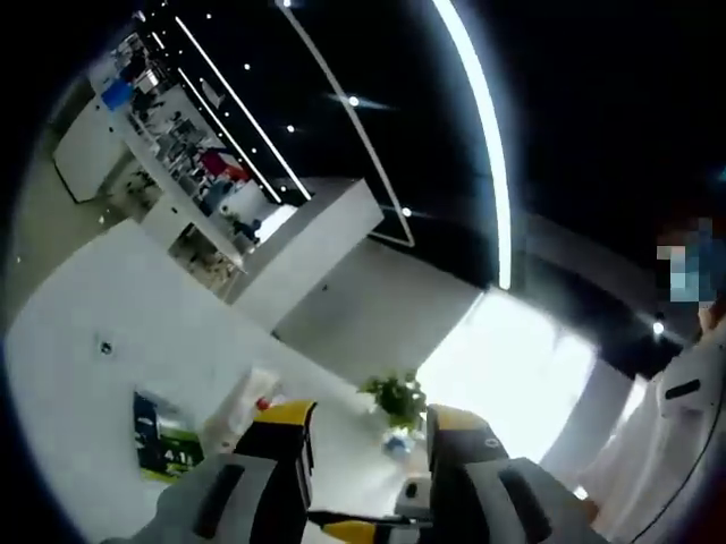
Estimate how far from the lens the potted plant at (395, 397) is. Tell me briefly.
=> In camera coordinates, the potted plant at (395, 397) has a depth of 1103 millimetres.
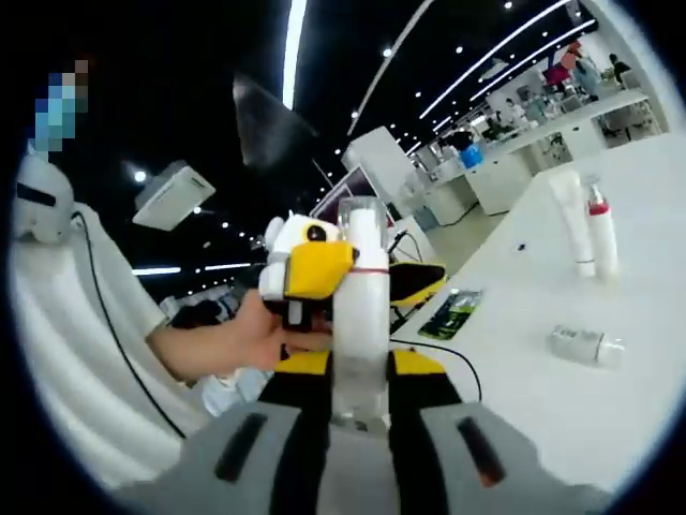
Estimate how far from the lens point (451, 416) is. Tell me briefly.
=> In camera coordinates, point (451, 416) has a depth of 54 millimetres.
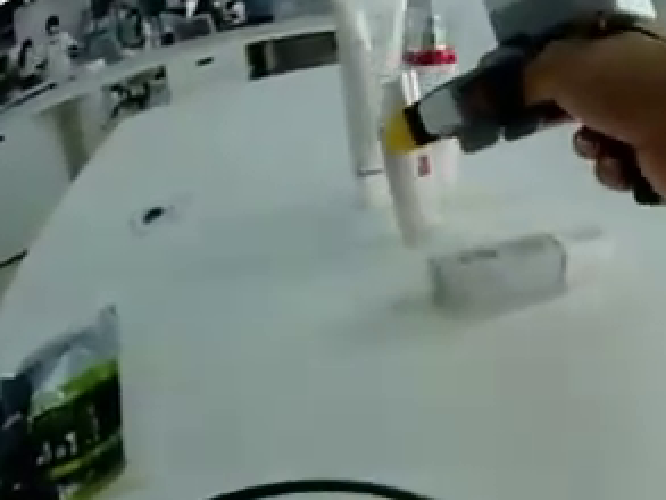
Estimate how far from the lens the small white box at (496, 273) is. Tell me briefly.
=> In camera coordinates, the small white box at (496, 273) has a depth of 268 millimetres.
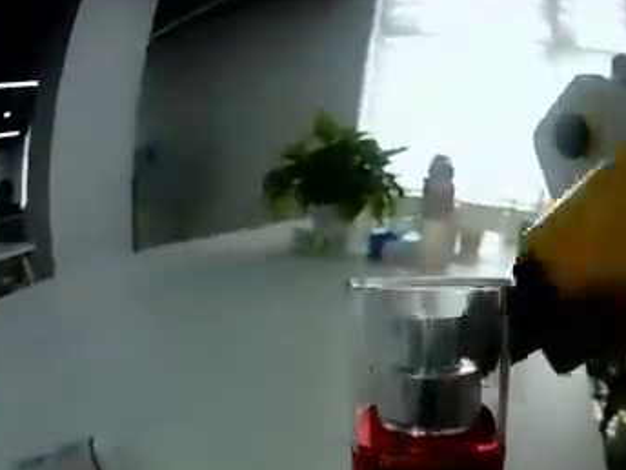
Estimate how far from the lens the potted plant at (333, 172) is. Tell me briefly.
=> In camera coordinates, the potted plant at (333, 172) has a depth of 1001 millimetres.
